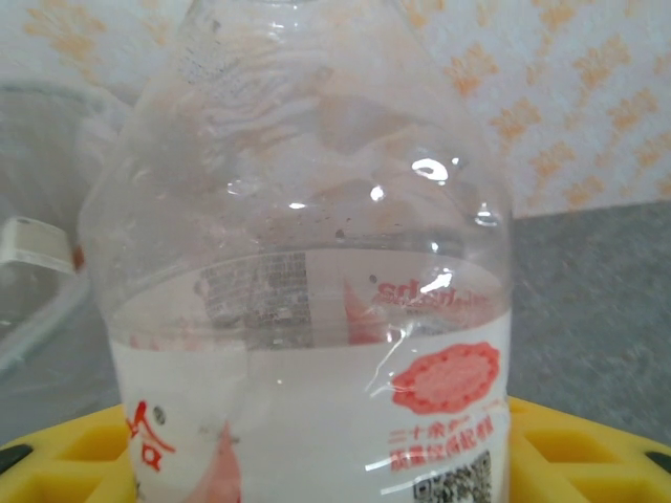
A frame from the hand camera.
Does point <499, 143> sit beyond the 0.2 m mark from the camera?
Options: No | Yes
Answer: Yes
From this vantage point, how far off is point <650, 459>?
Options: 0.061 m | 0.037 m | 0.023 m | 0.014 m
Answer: 0.061 m
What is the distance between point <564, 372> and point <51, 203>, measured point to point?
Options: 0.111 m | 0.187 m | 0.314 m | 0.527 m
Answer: 0.527 m
